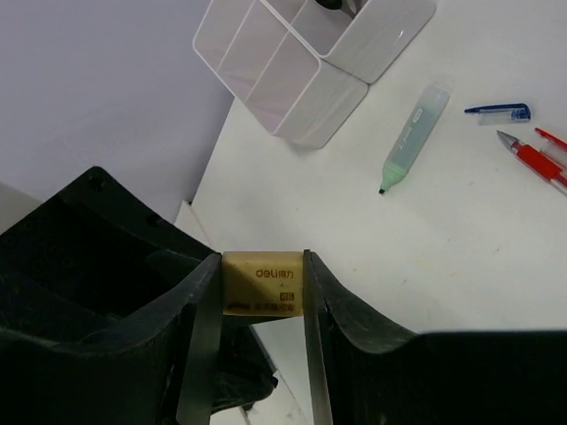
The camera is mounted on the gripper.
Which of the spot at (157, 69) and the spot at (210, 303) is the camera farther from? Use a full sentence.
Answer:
Of the spot at (157, 69) and the spot at (210, 303), the one farther from the camera is the spot at (157, 69).
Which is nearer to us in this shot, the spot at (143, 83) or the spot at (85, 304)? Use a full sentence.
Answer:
Out of the spot at (143, 83) and the spot at (85, 304), closest to the camera is the spot at (85, 304).
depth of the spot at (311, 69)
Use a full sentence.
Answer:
The spot at (311, 69) lies at roughly 39.9 cm from the camera.
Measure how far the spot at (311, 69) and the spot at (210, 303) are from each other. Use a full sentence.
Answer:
The spot at (311, 69) and the spot at (210, 303) sit about 33.7 cm from each other.
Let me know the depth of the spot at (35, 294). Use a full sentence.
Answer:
In this image, the depth of the spot at (35, 294) is roughly 14.3 cm.
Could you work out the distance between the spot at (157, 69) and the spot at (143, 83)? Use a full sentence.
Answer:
In the real scene, the spot at (157, 69) and the spot at (143, 83) are separated by 3.1 cm, point to point.
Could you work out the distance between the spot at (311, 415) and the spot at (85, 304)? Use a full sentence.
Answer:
The distance from the spot at (311, 415) to the spot at (85, 304) is 31.3 cm.
